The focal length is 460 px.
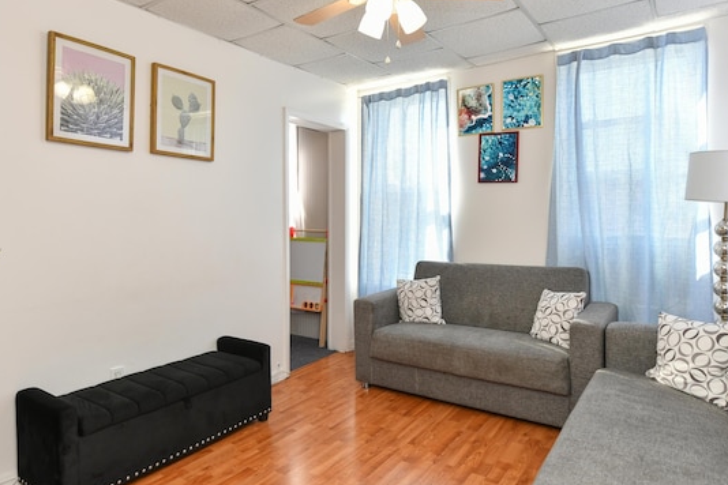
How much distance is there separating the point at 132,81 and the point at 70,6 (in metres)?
0.45

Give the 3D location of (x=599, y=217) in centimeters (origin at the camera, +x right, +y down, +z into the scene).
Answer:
(170, -18, 328)

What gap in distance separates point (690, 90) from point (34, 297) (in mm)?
4022

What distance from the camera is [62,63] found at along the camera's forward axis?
2.41 m

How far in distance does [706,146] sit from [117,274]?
3730mm

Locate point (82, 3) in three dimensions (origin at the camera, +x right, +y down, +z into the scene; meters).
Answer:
(-1.51, -1.28, 2.50)

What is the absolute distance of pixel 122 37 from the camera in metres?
2.68

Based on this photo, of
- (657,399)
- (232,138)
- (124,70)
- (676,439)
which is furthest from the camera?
(232,138)

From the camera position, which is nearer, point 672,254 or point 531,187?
point 672,254

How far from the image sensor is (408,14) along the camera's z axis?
2.13 meters

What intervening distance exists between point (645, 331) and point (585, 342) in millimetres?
319

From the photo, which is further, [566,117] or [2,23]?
[566,117]

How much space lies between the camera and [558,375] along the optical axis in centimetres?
276

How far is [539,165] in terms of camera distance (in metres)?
3.61

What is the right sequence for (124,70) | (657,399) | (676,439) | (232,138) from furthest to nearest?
1. (232,138)
2. (124,70)
3. (657,399)
4. (676,439)

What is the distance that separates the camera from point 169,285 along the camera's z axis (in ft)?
9.75

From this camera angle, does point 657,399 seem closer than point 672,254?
Yes

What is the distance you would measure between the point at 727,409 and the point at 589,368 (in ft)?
2.37

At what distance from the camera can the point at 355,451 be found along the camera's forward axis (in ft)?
8.54

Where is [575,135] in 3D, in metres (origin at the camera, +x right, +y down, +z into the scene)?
(1.56, -0.79, 3.34)

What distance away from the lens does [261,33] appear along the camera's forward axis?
10.2 feet

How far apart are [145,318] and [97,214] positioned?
0.68 m

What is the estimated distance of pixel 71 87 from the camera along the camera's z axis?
8.06ft
